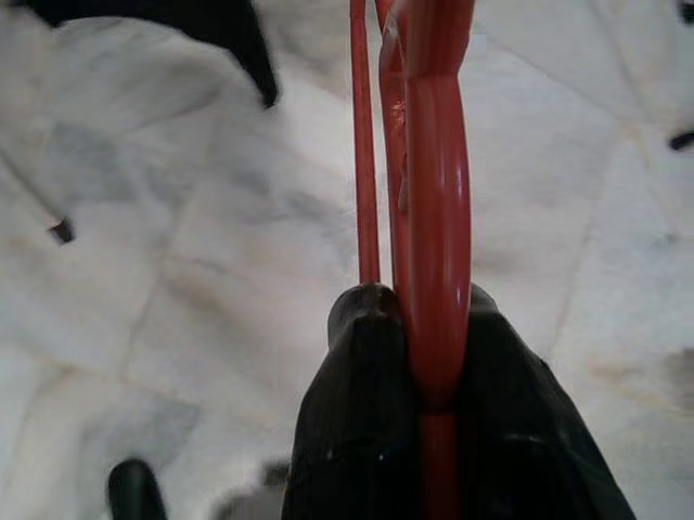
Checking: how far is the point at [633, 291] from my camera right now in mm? ~695 millimetres
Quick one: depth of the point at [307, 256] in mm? ~690 millimetres
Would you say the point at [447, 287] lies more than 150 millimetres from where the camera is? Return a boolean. false
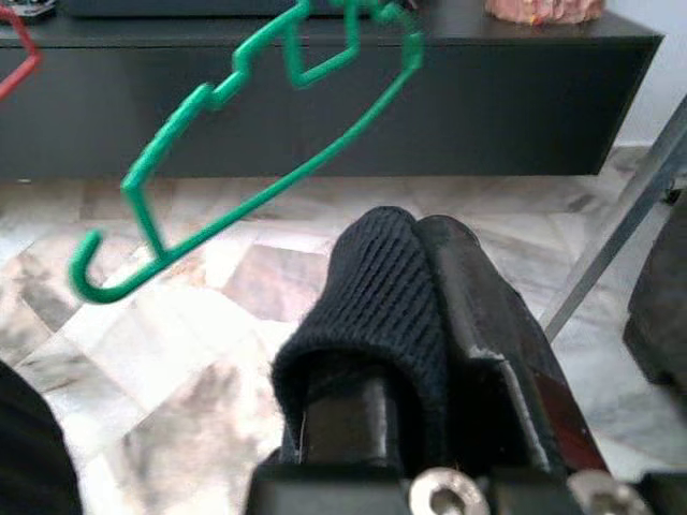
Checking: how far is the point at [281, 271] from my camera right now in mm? ~1132 millimetres
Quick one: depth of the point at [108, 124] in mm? ~991 millimetres
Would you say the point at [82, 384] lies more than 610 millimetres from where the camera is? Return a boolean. true
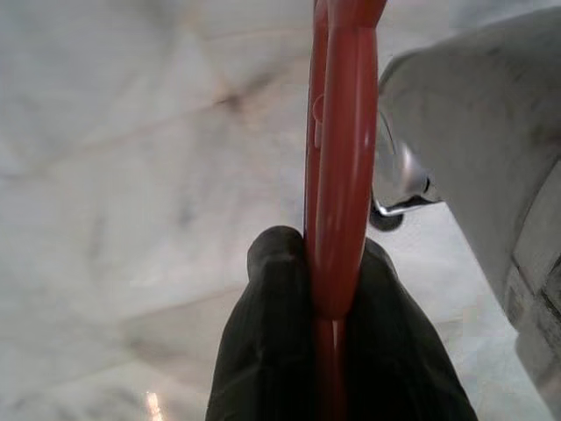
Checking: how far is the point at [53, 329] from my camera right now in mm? ~796 millimetres
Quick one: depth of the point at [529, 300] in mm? ~102 millimetres
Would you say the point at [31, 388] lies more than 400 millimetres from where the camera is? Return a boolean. true
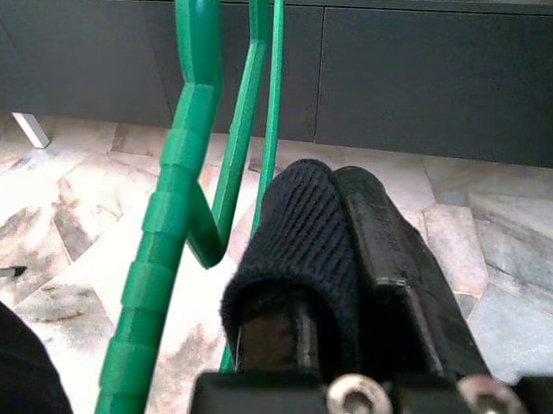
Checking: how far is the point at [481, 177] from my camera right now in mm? ~1061 millimetres
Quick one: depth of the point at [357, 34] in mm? ~660 millimetres
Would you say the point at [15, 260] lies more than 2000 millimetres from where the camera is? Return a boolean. false
